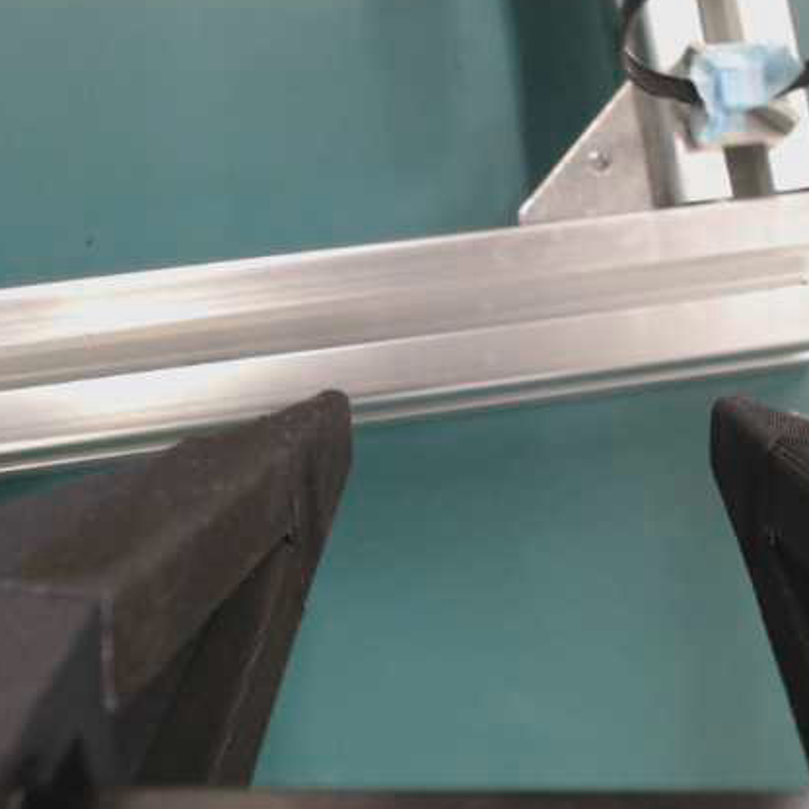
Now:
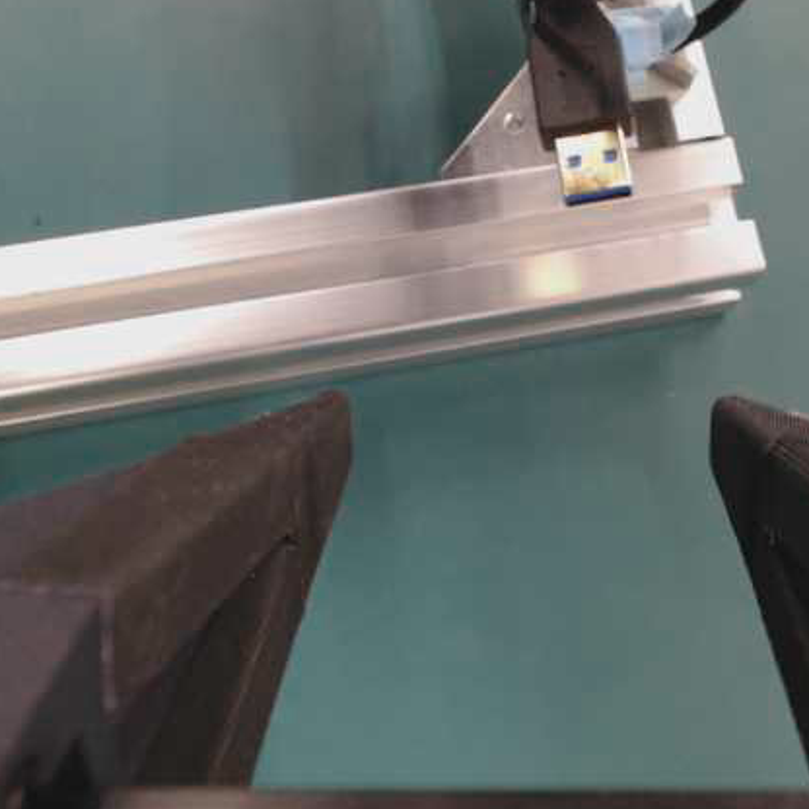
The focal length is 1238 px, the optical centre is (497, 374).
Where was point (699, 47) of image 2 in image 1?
[802, 93]
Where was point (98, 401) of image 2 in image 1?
[145, 446]
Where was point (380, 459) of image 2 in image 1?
[438, 514]
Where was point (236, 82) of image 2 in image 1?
[300, 100]
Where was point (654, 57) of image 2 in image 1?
[754, 100]
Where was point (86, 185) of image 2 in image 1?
[140, 207]
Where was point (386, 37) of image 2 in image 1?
[461, 56]
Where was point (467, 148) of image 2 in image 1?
[547, 190]
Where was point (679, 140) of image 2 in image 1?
[775, 190]
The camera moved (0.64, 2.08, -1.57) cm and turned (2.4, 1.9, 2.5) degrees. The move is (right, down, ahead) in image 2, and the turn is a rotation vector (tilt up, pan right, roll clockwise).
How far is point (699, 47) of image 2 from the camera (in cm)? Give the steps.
Same point in image 1: (802, 93)
Lens distortion: small
Corrected for the turn = (802, 93) rotated by (-2.4, -1.9, -2.5) degrees = (745, 137)
Disparity in y = 137 - 47 = 90 px
Pixels from centre = 137 - 374 = -237 px
Depth = (focal length * move down - pixels from centre * move ahead) / disparity = (1238 * 2.08 - (-237) * (-1.57)) / 90 = (2575.04 - 372.09) / 90 = 2202.95 / 90 = 24.5 cm
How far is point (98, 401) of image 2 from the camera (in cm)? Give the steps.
Same point in image 1: (145, 446)
Lens distortion: small
Corrected for the turn = (145, 446) rotated by (-2.4, -1.9, -2.5) degrees = (104, 516)
Disparity in y = 516 - 401 = 115 px
Pixels from centre = 516 - 374 = 142 px
Depth = (focal length * move down - pixels from centre * move ahead) / disparity = (1238 * 2.08 - 142 * (-1.57)) / 115 = (2575.04 - (-222.94)) / 115 = 2797.98 / 115 = 24.3 cm
